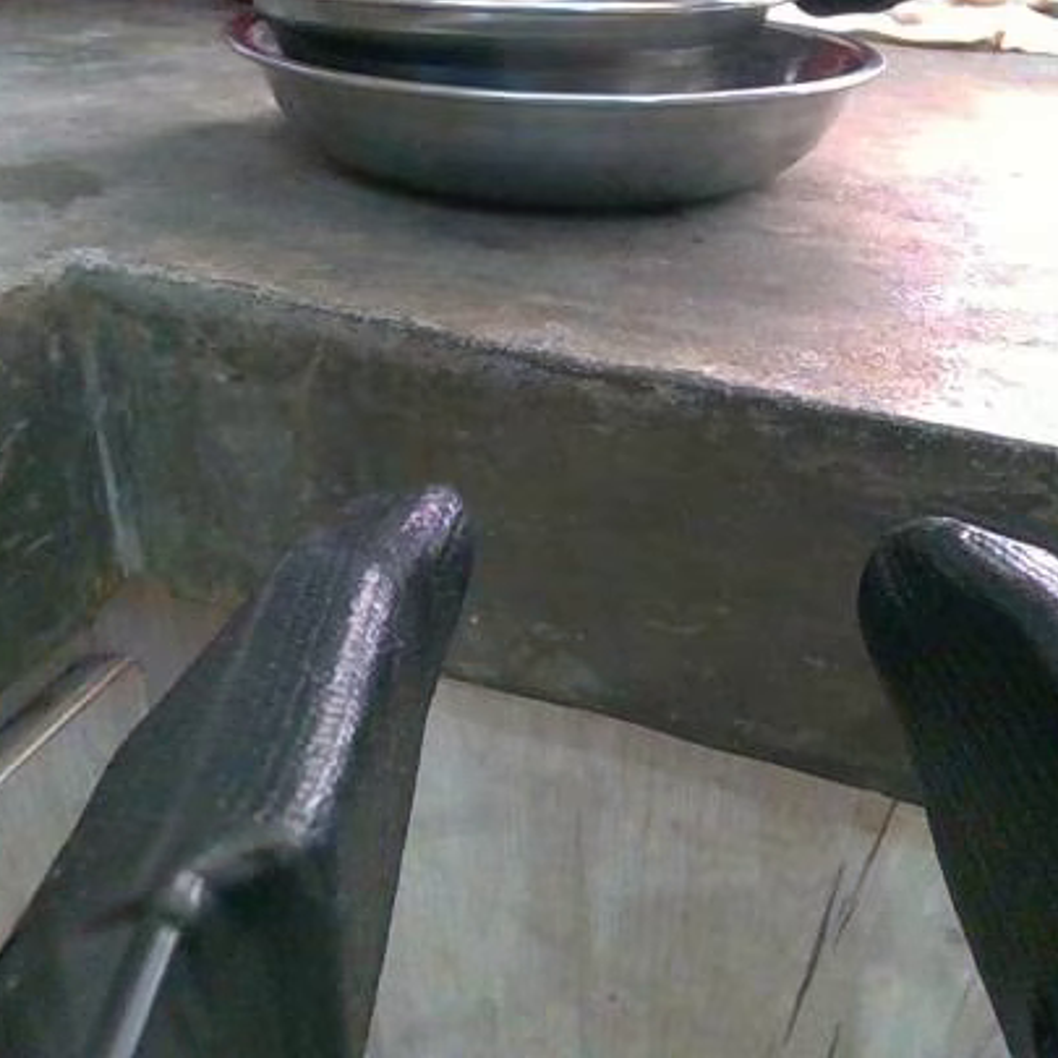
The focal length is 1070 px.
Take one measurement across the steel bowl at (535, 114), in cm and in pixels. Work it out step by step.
Real span ≈ 12.9 cm
Endpoints: (284, 110), (832, 120)
Apparent span = √((832 - 284)² + (120 - 110)²) = 548 px
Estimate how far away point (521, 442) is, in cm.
18.5
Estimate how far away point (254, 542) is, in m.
0.216
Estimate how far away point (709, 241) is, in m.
0.231
